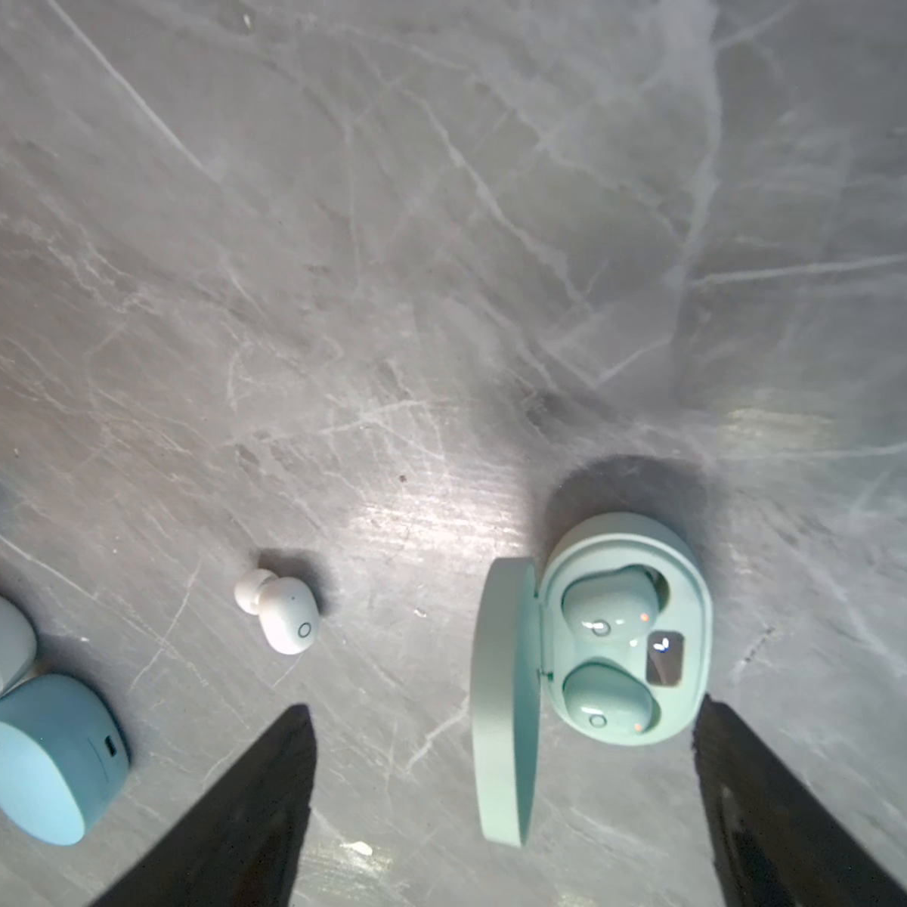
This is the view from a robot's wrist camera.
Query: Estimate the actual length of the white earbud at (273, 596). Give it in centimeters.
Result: It measures roughly 2.7 centimeters.
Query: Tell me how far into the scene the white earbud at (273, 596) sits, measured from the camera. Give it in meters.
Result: That's 0.147 meters.
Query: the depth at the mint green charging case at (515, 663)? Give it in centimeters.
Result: Close to 9.8 centimeters.
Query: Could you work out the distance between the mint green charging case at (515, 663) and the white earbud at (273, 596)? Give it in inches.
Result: About 3.3 inches apart.
